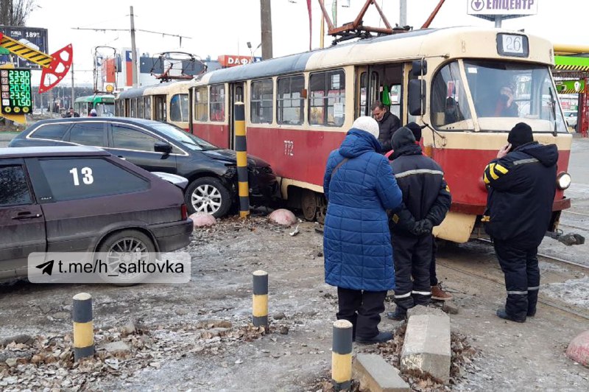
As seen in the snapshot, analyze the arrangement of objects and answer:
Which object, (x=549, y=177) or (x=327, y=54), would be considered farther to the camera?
(x=327, y=54)

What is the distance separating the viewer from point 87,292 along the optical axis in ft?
21.1

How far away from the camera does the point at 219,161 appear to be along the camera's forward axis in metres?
10.7

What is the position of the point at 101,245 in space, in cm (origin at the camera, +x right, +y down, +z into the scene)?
(-201, 52, 647)

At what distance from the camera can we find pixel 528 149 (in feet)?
18.5

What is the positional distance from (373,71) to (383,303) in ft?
16.1

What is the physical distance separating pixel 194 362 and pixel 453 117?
450 centimetres

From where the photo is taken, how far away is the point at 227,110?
13.5 metres

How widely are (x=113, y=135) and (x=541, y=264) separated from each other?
22.6 feet

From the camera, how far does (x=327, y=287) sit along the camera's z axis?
267 inches

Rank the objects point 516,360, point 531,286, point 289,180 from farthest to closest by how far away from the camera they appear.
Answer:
point 289,180, point 531,286, point 516,360

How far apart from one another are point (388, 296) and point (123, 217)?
9.49ft

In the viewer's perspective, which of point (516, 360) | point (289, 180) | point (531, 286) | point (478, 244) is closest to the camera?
point (516, 360)

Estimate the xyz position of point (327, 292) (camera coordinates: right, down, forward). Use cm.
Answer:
(35, 102, 657)

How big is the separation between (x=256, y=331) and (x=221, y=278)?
1.99 m

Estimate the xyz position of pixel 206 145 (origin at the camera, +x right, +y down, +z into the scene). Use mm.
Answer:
(-1602, -918, 11305)

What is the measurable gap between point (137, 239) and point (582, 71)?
92.5ft

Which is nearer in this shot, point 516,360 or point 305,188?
point 516,360

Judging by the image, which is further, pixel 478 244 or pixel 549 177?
pixel 478 244

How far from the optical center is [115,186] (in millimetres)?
6641

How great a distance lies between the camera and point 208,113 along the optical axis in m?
14.7

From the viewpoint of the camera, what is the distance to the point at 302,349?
4965 mm

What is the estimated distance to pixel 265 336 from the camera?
5.22 metres
